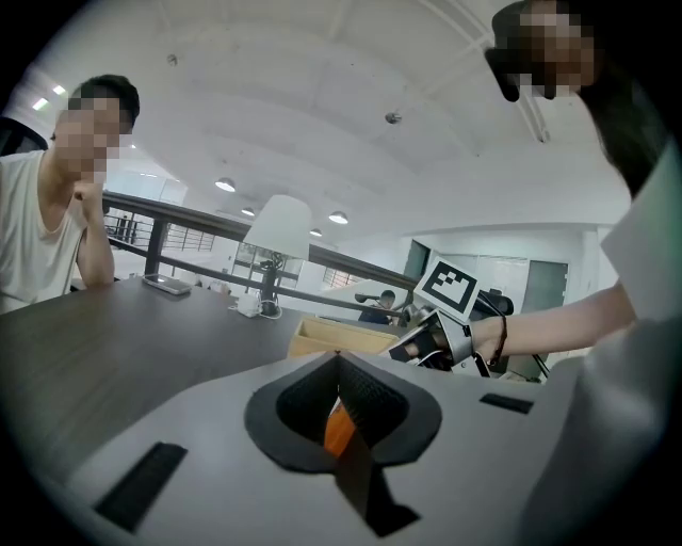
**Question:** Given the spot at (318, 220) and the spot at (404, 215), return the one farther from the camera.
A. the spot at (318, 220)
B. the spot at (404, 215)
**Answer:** A

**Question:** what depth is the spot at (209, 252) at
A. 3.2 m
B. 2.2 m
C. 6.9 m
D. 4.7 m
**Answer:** D

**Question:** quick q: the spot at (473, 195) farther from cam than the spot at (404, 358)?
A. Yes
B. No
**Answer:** A

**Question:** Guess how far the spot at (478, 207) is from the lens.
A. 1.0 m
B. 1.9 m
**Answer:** B

